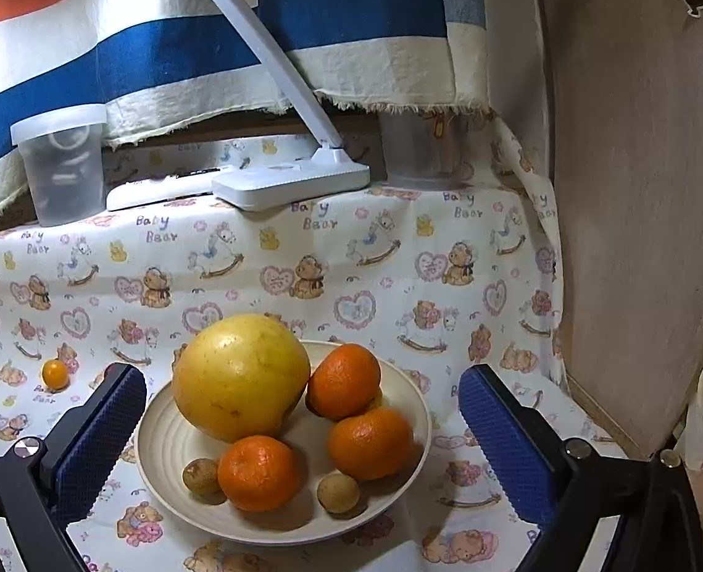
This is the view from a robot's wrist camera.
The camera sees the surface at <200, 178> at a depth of 33.0 centimeters.
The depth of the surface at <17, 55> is 21.6 centimeters.
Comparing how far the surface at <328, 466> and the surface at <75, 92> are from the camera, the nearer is the surface at <328, 466>.
